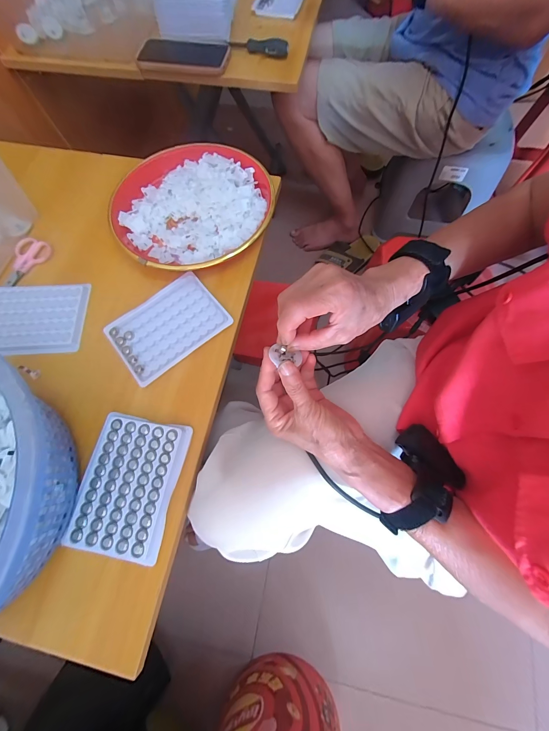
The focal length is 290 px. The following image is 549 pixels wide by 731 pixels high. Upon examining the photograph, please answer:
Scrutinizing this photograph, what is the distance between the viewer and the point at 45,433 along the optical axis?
267 mm

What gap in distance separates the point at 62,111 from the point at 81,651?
38.23 inches

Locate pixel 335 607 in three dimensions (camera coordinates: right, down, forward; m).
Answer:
(0.166, 0.651, 0.792)

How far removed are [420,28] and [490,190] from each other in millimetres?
406

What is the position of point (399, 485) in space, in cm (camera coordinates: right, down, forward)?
(11.3, 10.7, 25.8)

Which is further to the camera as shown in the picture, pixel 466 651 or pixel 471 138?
pixel 466 651

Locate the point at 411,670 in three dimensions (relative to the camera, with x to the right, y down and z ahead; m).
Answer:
(0.314, 0.694, 0.667)

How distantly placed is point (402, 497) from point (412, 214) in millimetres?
870

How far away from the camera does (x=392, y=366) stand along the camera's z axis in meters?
0.37

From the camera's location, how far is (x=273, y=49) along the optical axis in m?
0.50

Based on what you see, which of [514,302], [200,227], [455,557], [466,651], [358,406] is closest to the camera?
[514,302]

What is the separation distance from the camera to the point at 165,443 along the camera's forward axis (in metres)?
0.30

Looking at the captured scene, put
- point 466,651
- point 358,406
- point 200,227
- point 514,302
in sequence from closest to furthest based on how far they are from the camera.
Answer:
point 514,302
point 358,406
point 200,227
point 466,651

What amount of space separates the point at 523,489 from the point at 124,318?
0.41 m

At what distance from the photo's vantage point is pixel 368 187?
103.0 cm

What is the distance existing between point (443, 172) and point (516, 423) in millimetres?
777

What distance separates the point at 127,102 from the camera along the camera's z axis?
665mm

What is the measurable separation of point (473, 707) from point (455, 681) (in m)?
0.04

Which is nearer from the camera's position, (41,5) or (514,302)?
(514,302)

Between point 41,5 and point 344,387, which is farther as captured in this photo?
point 41,5

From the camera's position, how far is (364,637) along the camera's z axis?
73.1 centimetres

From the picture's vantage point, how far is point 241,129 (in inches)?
42.20

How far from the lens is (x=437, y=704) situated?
23.69 inches
